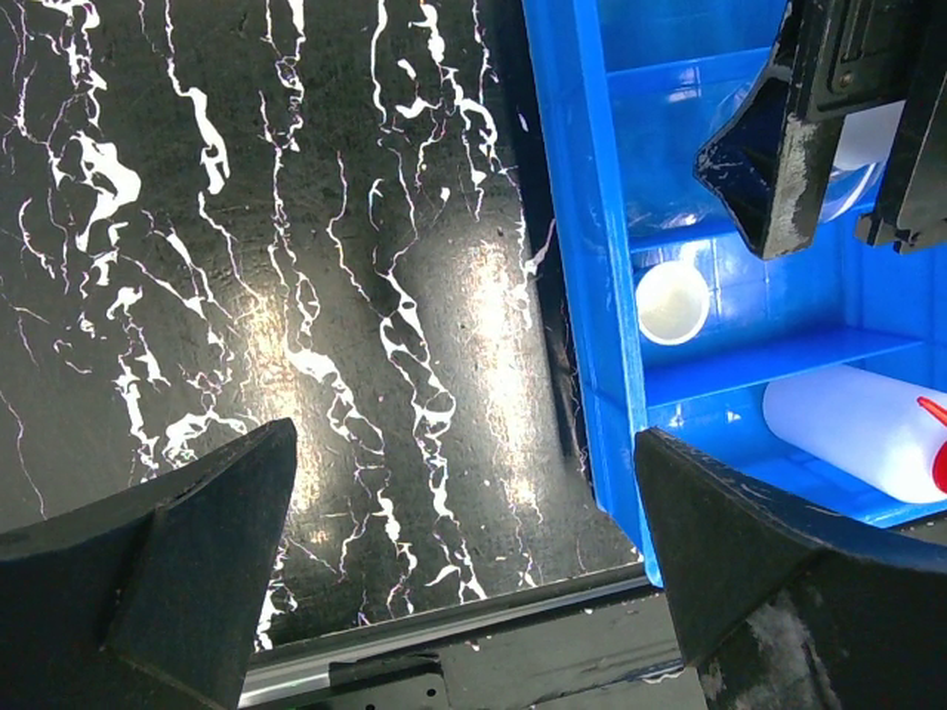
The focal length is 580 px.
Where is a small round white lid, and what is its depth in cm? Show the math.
Position in the image: (669, 303)
Edge pixels: (672, 261), (672, 345)
Size in pixels = 345 − 261 = 84 px
Real size ≈ 4.6 cm
Distance from the camera = focal length × real size ÷ size in pixels = 580 × 4.6 ÷ 84 = 31.8 cm
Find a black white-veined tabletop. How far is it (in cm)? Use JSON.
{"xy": [296, 222], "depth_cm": 31.4}
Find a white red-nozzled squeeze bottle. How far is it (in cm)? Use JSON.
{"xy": [851, 422], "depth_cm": 30.6}
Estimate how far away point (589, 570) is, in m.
0.389
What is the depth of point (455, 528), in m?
0.367
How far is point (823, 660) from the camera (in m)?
0.072
